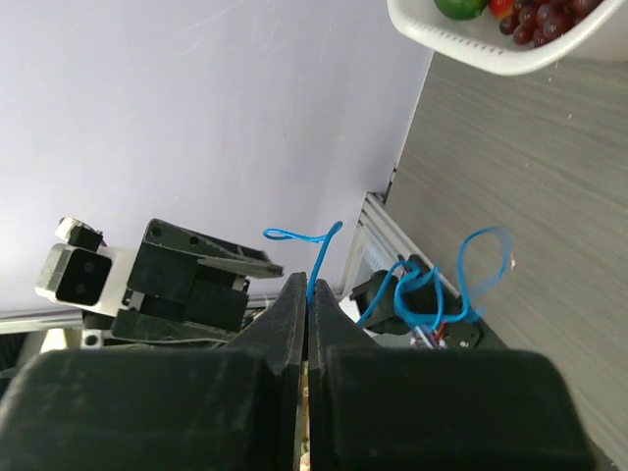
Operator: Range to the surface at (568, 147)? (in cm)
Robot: 43.1
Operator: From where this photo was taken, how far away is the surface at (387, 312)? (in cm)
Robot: 55.0
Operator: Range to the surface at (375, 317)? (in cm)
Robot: 55.7
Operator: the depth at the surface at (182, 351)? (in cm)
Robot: 3.5
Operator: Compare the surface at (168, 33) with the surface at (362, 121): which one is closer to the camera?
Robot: surface at (168, 33)
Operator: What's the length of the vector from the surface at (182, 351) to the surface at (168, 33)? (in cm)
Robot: 66.2
